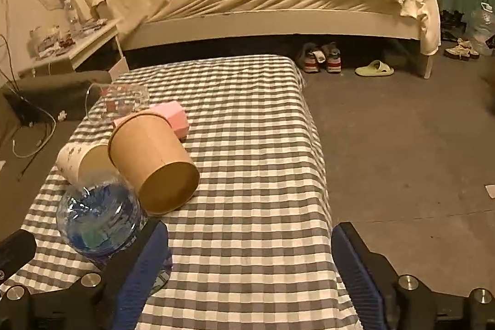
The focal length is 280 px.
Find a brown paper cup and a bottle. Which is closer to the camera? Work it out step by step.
Brown paper cup: pixel (144, 149), depth ≈ 27.5 cm
Bottle: pixel (71, 13), depth ≈ 102.6 cm
Comparison: 27.5 < 102.6
Closer to the camera: brown paper cup
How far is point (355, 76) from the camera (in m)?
1.514
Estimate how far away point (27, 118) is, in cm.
88.6
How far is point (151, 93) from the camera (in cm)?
51.0
